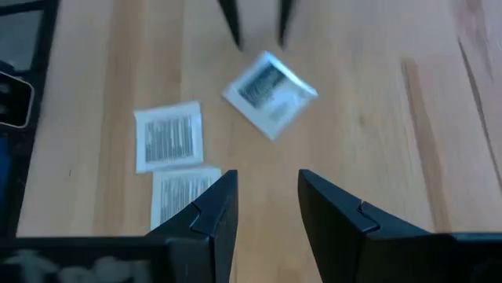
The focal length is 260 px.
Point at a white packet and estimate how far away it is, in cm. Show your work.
Location: (269, 93)
Edge pixels: (246, 117), (291, 72)
Size in pixels = √((291 - 246)² + (117 - 72)²) = 64 px
True size ≈ 5.1 cm
Distance from the camera = focal length × true size / size in pixels = 260 × 5.1 / 64 = 20.7 cm
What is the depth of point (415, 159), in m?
0.176
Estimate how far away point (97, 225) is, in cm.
20.1
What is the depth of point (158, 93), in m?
0.222
